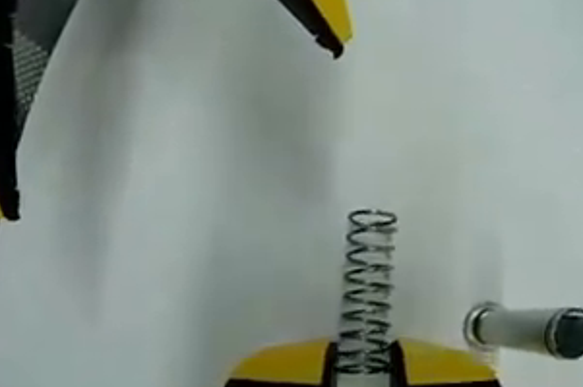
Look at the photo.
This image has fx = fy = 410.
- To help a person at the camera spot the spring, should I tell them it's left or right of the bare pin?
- left
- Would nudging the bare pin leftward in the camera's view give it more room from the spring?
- no
